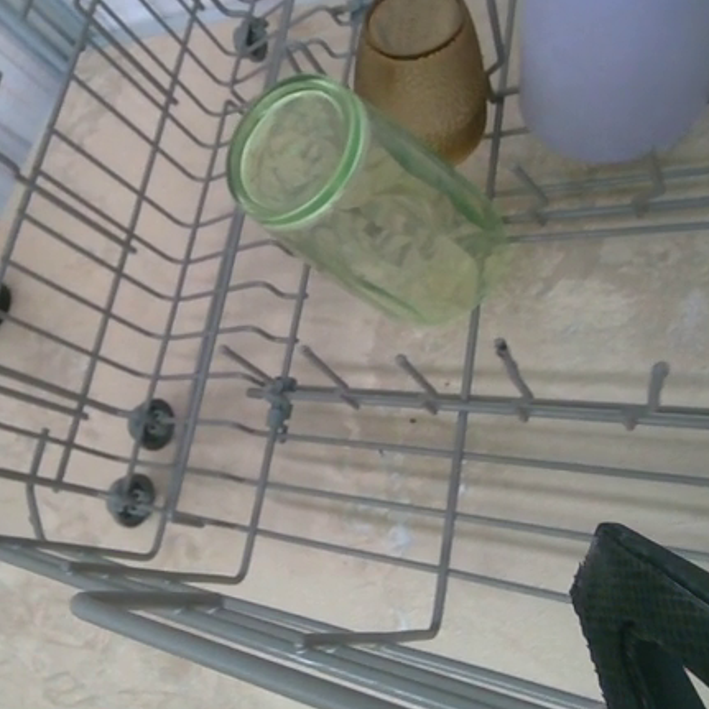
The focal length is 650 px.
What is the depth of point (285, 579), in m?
0.37
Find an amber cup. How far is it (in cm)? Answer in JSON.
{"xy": [417, 43], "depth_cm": 30.0}
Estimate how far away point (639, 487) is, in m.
0.30
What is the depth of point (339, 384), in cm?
39.6
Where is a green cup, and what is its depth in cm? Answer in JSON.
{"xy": [367, 191], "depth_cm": 24.1}
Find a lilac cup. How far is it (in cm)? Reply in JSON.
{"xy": [624, 43], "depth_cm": 24.0}
